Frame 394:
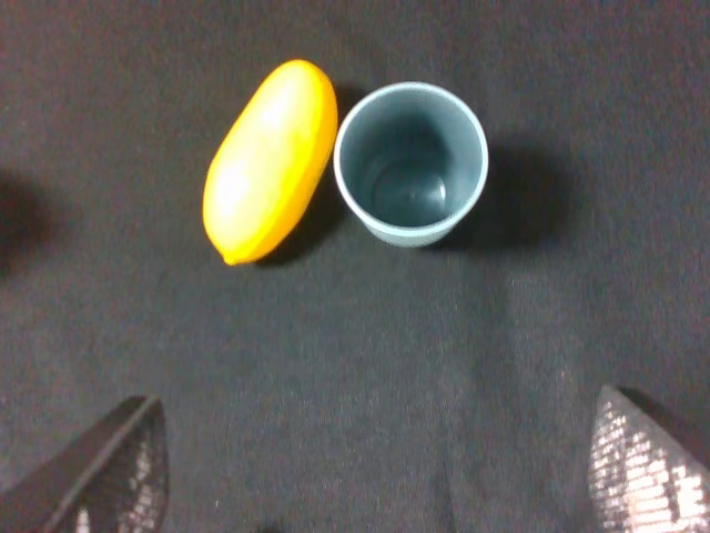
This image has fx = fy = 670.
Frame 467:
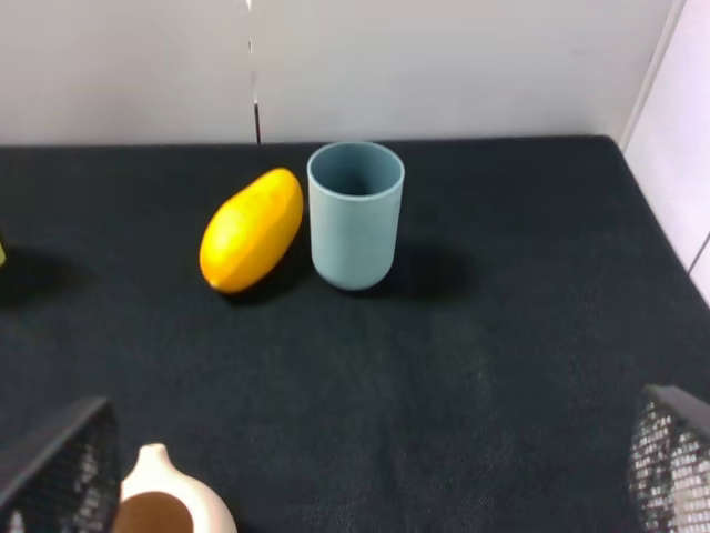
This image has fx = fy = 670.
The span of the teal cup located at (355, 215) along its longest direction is 0.116 m.
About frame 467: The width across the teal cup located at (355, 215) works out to 0.066 m.
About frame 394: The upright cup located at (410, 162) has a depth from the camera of 0.422 m.
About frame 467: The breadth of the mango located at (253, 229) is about 0.062 m.
